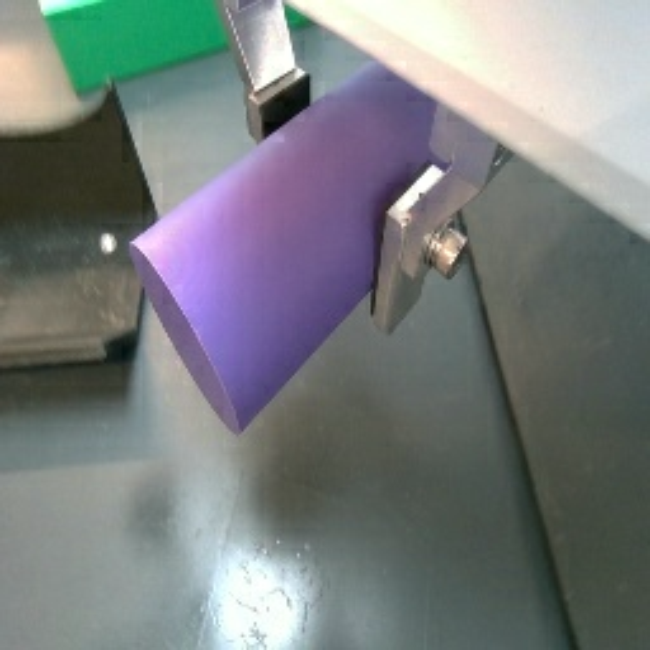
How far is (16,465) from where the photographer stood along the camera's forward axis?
0.199 meters

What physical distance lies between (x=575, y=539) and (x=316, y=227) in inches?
6.11

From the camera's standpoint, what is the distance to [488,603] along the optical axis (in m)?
0.176

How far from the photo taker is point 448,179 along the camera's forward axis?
0.114 m

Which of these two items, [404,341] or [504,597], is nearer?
[504,597]

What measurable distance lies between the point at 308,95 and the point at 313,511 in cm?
14.1

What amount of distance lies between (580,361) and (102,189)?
0.277 m

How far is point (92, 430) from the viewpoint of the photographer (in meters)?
0.208

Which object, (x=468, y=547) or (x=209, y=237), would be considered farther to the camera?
(x=468, y=547)

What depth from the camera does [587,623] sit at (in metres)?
0.162

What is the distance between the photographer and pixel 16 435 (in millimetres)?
206

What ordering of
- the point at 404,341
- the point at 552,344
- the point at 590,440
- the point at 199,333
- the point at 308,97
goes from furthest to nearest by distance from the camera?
the point at 404,341 → the point at 552,344 → the point at 590,440 → the point at 308,97 → the point at 199,333

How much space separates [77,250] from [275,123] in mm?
168

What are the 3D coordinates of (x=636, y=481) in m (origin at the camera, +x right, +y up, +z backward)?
(0.130, -0.048, -0.160)

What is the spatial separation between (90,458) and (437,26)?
0.212m

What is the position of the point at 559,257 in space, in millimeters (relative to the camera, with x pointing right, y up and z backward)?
(127, 26, -206)

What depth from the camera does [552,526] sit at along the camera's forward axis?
18.0cm

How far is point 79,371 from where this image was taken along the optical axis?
0.221 metres

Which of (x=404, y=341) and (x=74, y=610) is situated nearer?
(x=74, y=610)

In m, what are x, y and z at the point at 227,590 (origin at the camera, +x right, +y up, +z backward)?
(-0.041, -0.090, -0.177)

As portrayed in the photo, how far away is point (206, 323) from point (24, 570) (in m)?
0.153

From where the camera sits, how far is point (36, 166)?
233 millimetres

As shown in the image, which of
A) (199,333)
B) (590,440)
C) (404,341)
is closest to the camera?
(199,333)
